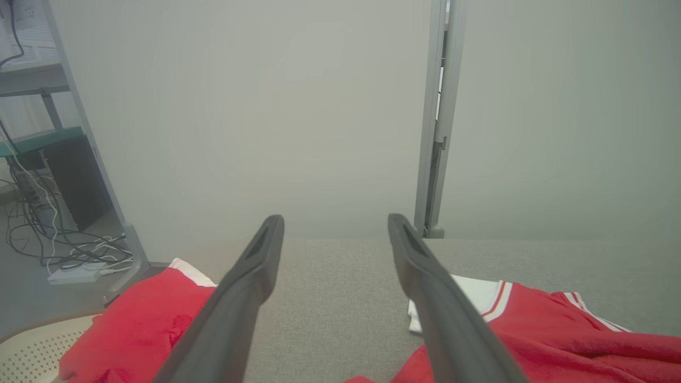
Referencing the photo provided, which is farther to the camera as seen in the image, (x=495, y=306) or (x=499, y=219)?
(x=499, y=219)

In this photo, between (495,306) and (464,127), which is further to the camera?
(464,127)

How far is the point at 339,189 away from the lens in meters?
0.752

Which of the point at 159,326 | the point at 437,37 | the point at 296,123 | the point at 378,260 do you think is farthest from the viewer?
the point at 296,123

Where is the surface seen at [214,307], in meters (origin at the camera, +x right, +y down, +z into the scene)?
(-0.032, 0.027, 0.067)

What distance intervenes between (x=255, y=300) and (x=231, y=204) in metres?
0.797

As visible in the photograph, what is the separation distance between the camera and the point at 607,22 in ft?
1.729

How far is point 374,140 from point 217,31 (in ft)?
1.518

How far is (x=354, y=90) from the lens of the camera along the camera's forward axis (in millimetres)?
640

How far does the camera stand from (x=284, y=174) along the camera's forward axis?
2.462ft

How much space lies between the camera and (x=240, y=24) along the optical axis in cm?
60.7

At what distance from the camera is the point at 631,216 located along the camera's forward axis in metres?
0.692

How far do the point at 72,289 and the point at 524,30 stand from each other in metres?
1.693

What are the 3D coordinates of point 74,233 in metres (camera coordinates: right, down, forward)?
(-1.396, 0.165, 1.315)

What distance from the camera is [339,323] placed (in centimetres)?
30.9

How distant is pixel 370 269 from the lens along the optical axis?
15.88 inches

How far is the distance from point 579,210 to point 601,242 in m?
0.310
